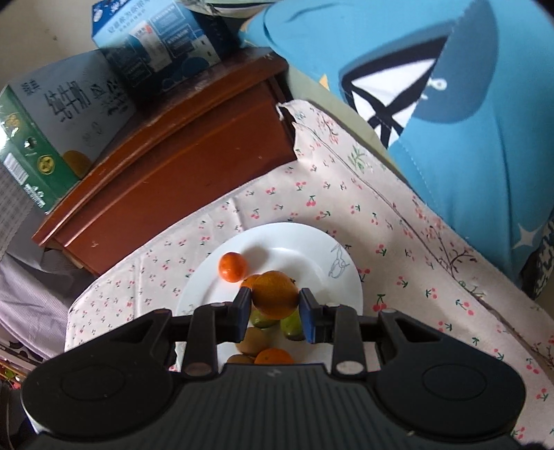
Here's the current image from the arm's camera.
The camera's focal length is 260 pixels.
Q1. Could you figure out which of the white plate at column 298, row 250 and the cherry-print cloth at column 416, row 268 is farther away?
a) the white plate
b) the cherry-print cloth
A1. a

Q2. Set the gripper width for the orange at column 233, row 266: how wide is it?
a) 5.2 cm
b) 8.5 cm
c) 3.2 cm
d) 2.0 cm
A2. c

